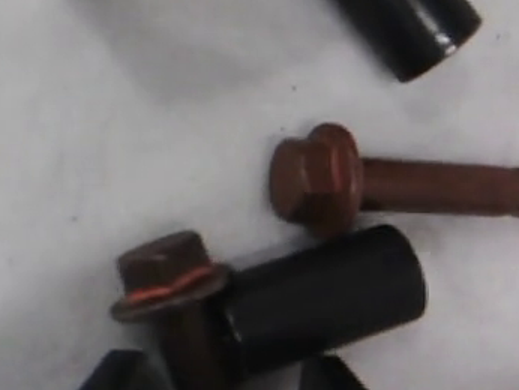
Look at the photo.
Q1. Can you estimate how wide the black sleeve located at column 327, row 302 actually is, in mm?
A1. About 17 mm, judging by the image.

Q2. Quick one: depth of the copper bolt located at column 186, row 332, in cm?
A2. I'd say 11.4 cm.

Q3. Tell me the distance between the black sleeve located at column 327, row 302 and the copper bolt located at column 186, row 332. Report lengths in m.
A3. Best guess: 0.023 m.

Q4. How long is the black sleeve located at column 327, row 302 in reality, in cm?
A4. close to 3.5 cm

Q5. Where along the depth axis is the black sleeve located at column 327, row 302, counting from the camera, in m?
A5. Approximately 0.119 m.

